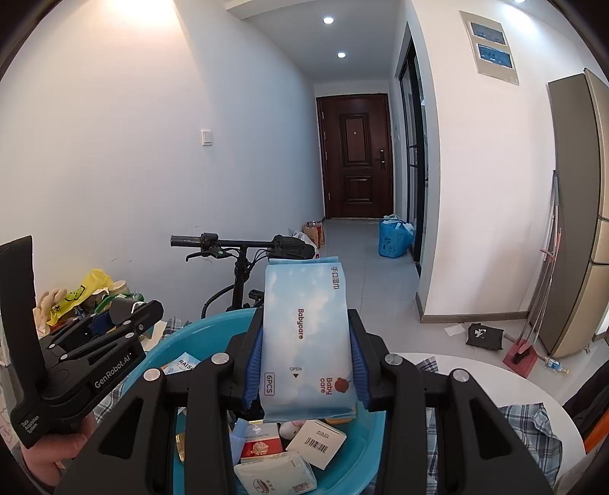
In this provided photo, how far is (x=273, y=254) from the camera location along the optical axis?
0.796 m

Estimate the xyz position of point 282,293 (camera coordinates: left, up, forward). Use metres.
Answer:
(0.010, -0.019, 0.110)

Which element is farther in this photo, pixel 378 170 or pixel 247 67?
pixel 378 170

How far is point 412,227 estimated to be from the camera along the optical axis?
2411 millimetres

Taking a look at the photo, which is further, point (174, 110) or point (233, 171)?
point (233, 171)

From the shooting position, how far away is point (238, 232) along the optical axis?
153.8 cm

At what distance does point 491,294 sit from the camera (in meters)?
1.226

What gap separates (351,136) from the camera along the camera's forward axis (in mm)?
3468

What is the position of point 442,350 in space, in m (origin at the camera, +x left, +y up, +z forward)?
(-0.863, -0.599, 1.189)

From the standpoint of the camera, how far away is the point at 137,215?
2.510 ft

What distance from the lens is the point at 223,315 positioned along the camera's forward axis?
1.228 ft

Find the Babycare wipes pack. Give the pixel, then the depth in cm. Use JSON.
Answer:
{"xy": [306, 335], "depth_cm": 9.5}

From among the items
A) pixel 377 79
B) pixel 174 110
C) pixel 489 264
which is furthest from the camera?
pixel 377 79

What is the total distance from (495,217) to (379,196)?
2.810 m

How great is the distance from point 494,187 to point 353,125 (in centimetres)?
297.4

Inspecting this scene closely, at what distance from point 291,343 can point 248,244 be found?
70.8 centimetres

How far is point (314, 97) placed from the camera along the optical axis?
3.252 meters

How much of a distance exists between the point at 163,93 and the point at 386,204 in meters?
3.649
